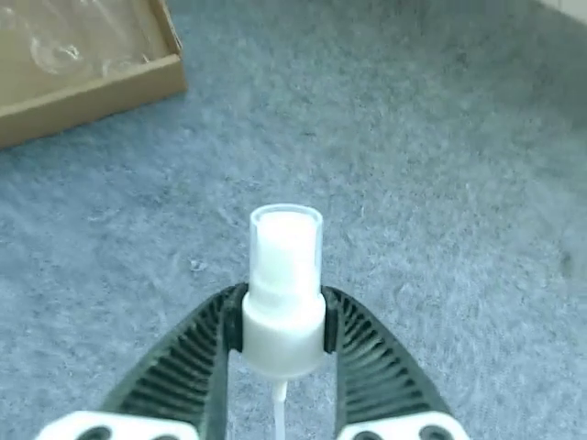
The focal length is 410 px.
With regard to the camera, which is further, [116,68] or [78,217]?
[116,68]

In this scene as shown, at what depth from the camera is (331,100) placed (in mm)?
326

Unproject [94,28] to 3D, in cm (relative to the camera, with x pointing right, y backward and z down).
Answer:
(-15.9, -31.3, -14.5)

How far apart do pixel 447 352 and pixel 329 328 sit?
21.6 centimetres

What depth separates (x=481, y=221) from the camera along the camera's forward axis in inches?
12.59

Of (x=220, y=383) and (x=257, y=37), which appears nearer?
(x=220, y=383)

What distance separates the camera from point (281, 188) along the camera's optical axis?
307 millimetres

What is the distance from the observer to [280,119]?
318mm

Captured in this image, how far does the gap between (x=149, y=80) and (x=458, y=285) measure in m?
0.262

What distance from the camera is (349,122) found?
1.063 feet

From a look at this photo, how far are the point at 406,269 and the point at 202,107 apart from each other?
195 millimetres

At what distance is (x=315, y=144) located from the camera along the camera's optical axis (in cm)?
31.7

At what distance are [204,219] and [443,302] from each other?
0.184 meters

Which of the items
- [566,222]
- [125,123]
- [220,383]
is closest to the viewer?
[220,383]

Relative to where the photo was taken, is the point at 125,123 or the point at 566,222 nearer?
the point at 125,123

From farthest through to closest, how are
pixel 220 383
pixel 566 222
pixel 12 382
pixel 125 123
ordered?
pixel 566 222, pixel 125 123, pixel 12 382, pixel 220 383

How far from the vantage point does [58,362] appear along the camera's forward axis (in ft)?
0.871

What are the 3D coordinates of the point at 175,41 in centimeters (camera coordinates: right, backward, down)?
(-9.1, -29.5, -12.7)

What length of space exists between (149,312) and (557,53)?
1.278 ft

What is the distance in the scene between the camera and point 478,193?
324 mm

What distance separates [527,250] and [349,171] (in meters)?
0.150

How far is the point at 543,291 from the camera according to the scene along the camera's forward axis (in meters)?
0.314

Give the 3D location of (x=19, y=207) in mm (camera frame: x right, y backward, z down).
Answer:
(-194, -283, -9)
